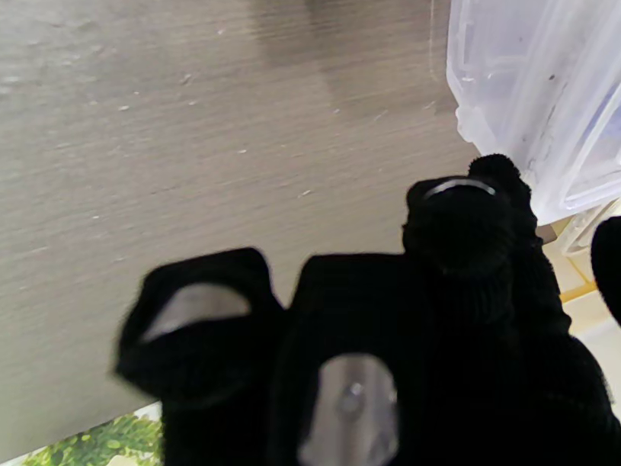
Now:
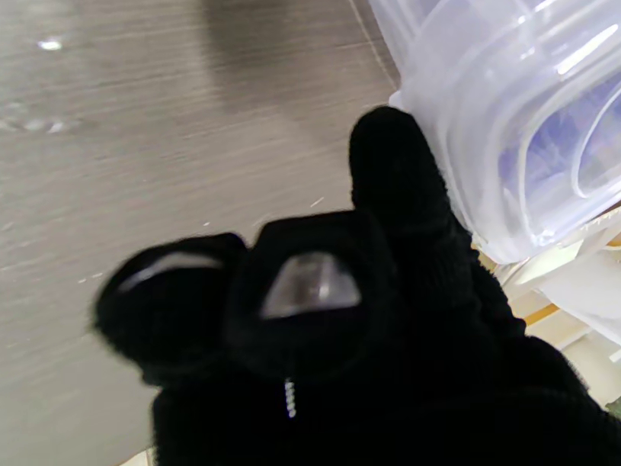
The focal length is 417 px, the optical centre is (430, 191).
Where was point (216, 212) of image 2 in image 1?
[342, 96]
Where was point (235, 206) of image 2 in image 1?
[359, 93]
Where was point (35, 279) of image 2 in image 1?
[189, 143]
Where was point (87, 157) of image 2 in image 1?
[252, 7]
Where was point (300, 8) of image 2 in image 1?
out of view
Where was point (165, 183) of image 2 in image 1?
[307, 52]
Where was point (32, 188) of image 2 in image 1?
[205, 35]
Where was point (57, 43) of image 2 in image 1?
out of view
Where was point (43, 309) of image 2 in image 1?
[189, 179]
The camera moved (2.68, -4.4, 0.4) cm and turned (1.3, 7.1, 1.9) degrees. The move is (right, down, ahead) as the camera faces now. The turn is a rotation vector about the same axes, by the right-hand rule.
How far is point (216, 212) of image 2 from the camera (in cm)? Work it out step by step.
Same point in image 1: (342, 96)
Lens distortion: small
Corrected for the turn = (342, 96) rotated by (-1.3, -7.1, -1.9) degrees = (284, 107)
Parallax in y = 107 - 212 = -105 px
Pixels from centre = 107 - 191 = -84 px
Depth = (focal length · move down - pixels from centre · move ahead) / parallax = (417 · (-4.4) - (-84) · 0.4) / (-105) = (-1834.8 - (-33.6)) / (-105) = -1801.2 / (-105) = 17.2 cm
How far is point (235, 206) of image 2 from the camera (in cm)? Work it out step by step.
Same point in image 1: (359, 93)
Lens distortion: small
Corrected for the turn = (359, 93) rotated by (-1.3, -7.1, -1.9) degrees = (302, 104)
Parallax in y = 104 - 206 = -102 px
Pixels from centre = 104 - 191 = -87 px
Depth = (focal length · move down - pixels from centre · move ahead) / parallax = (417 · (-4.4) - (-87) · 0.4) / (-102) = (-1834.8 - (-34.8)) / (-102) = -1800 / (-102) = 17.6 cm
